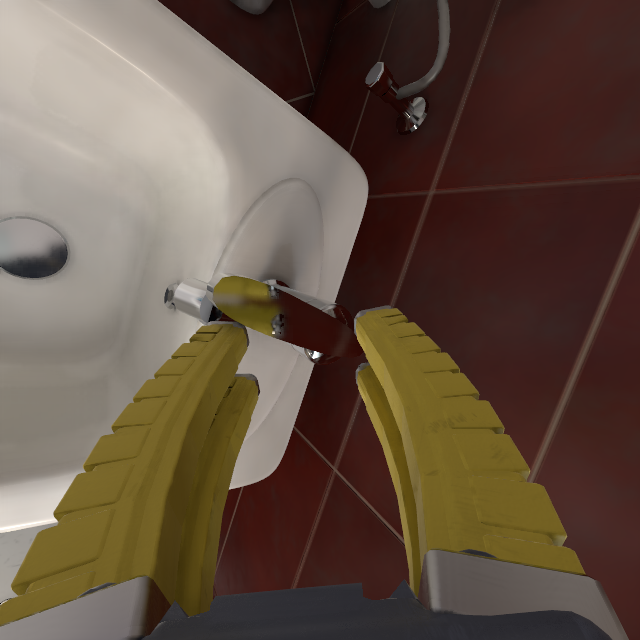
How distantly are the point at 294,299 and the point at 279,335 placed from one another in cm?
2.0

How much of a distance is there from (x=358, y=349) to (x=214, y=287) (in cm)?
12.1

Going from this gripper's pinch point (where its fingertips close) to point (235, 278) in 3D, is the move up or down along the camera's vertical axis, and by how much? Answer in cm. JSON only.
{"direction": "up", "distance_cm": 3.7}

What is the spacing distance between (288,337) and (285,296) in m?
0.024

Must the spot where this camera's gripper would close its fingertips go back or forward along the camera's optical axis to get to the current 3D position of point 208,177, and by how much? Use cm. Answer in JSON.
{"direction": "forward", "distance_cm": 10.9}

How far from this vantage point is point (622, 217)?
24.1cm

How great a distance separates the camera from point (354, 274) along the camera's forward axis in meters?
0.462

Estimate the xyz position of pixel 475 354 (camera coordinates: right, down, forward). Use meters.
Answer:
(0.160, 0.035, 0.306)

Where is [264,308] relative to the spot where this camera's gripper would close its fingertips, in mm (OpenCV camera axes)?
(-19, -25, -4)

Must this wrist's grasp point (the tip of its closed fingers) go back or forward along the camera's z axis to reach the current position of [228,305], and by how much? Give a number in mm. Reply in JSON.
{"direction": "back", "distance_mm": 18}

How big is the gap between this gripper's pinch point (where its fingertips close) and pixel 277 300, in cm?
3.2

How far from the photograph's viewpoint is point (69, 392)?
29.2 cm

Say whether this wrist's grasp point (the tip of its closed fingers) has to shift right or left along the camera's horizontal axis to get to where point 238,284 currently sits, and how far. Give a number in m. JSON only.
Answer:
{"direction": "left", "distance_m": 0.027}

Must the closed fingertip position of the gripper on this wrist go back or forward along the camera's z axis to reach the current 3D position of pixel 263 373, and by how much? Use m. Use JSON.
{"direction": "forward", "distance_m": 0.163}

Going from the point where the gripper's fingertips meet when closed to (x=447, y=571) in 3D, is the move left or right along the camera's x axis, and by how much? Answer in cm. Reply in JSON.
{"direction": "right", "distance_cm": 2.8}

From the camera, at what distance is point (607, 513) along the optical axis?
217mm

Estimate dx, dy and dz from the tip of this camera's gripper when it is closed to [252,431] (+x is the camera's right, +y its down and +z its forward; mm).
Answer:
(-65, 101, 177)

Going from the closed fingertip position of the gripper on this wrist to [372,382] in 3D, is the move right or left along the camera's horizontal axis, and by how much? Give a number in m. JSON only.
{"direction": "right", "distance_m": 0.032}

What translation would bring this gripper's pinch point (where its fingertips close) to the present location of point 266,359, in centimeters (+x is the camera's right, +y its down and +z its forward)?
(-4.7, 2.1, 16.1)

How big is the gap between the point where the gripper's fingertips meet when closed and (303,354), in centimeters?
6.7
